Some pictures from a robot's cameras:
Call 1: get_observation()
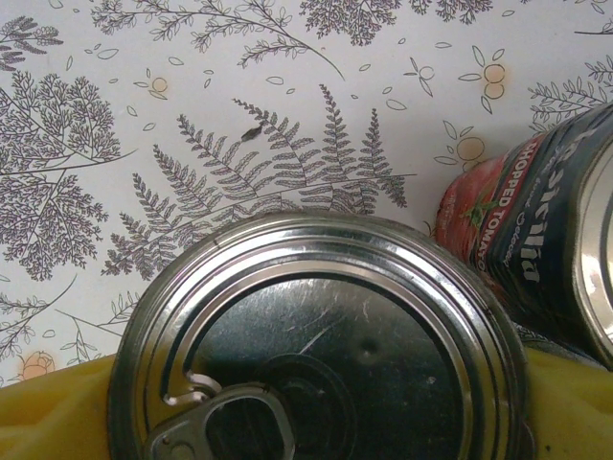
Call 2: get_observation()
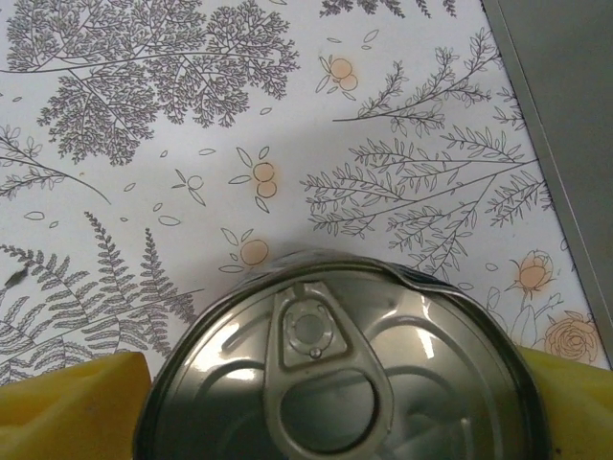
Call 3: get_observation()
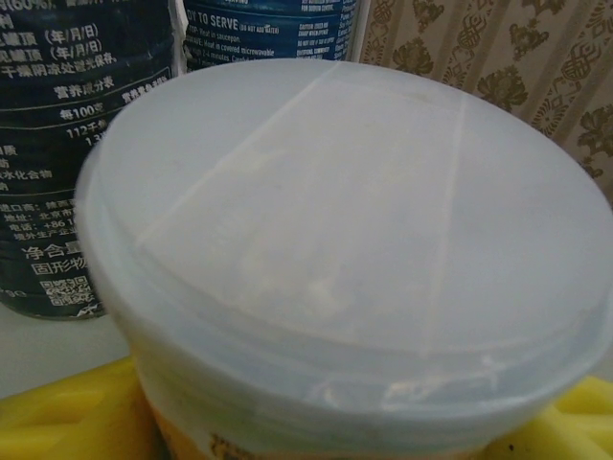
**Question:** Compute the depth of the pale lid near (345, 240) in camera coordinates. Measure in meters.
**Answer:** 0.044

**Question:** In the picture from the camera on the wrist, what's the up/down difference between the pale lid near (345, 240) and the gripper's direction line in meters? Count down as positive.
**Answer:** -0.051

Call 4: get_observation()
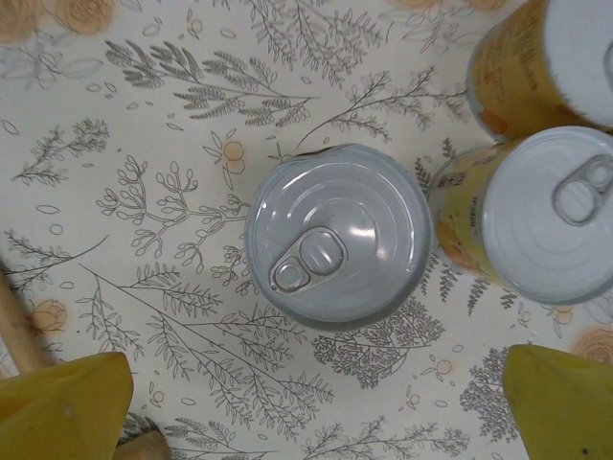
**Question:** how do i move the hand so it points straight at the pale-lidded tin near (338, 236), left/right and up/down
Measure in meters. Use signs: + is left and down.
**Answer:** [-0.009, -0.005]

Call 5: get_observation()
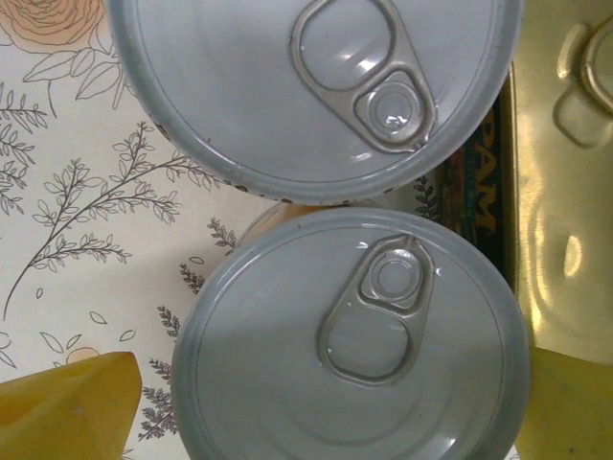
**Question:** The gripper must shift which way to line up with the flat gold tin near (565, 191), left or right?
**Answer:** right

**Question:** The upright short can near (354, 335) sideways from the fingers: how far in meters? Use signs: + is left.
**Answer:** -0.008

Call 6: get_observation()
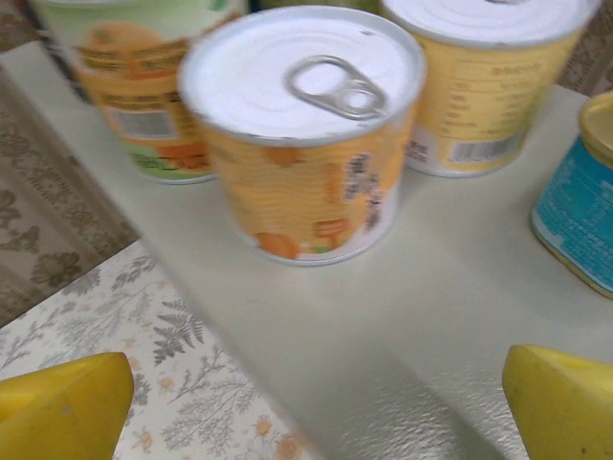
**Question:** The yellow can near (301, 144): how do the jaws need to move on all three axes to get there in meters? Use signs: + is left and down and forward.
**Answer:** [+0.004, -0.050, +0.027]

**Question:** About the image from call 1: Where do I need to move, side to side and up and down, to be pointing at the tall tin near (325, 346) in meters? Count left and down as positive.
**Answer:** [-0.002, -0.018]

